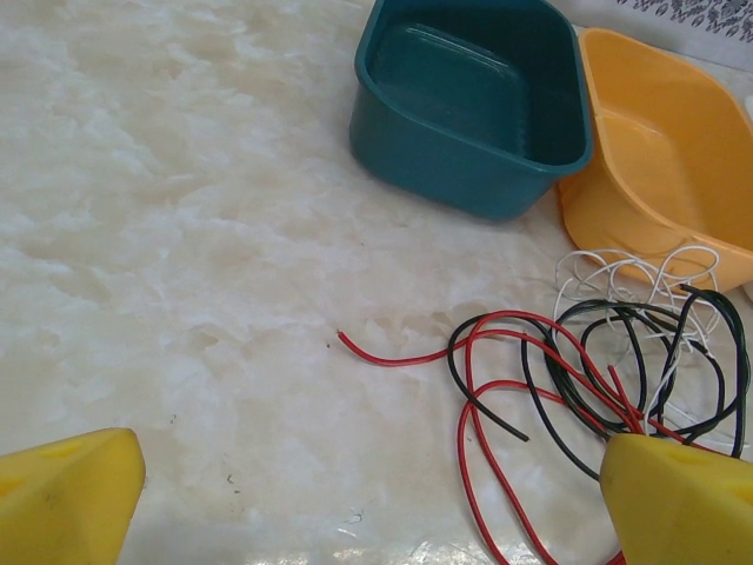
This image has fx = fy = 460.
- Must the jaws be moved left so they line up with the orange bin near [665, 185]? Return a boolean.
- False
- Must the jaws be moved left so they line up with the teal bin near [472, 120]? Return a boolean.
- False
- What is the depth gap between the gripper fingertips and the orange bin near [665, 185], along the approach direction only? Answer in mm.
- About 352 millimeters, forward only.
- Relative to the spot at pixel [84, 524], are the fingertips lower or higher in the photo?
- In the photo, the fingertips appear higher than the spot at pixel [84, 524].
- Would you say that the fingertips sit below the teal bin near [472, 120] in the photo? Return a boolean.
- True.
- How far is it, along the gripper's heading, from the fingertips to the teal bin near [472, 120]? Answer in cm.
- Close to 34.1 centimeters.
